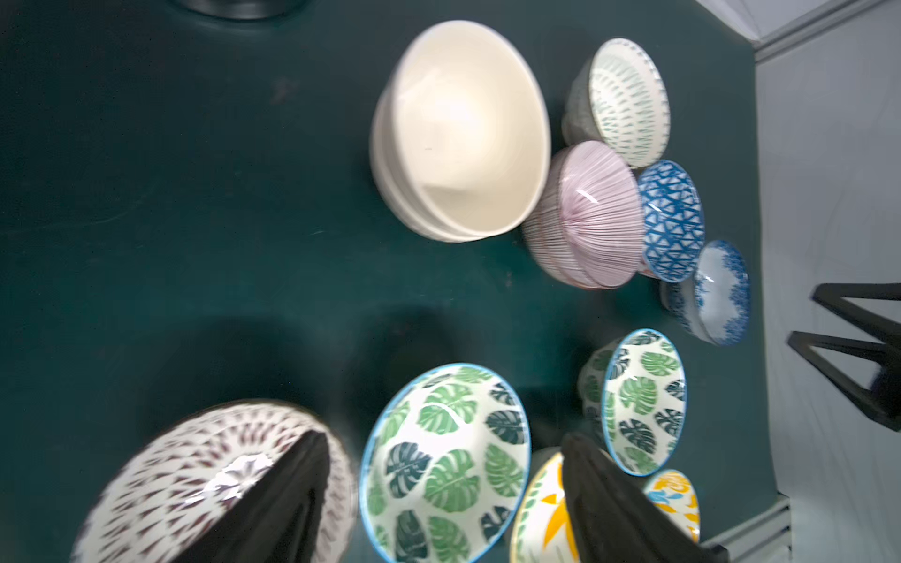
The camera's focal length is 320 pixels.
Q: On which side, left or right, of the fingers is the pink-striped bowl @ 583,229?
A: right
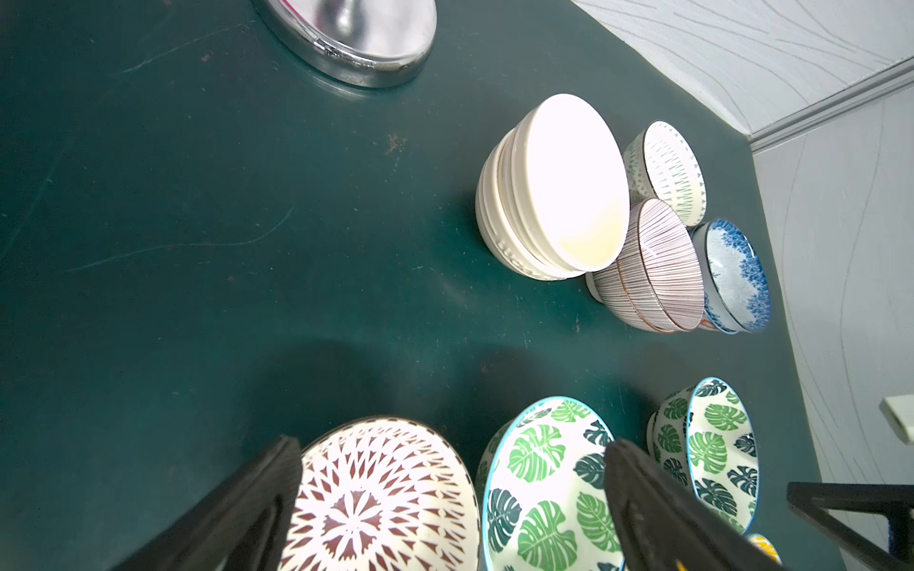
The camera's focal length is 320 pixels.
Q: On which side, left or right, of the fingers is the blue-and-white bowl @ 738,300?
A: right
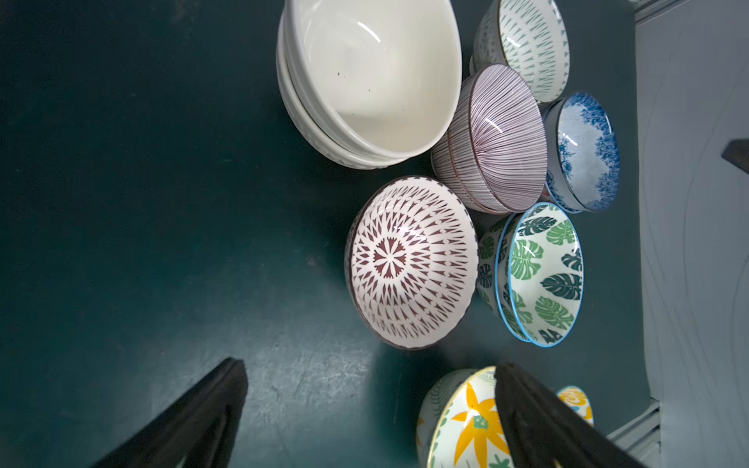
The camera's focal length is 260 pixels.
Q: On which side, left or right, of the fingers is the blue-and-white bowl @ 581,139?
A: right
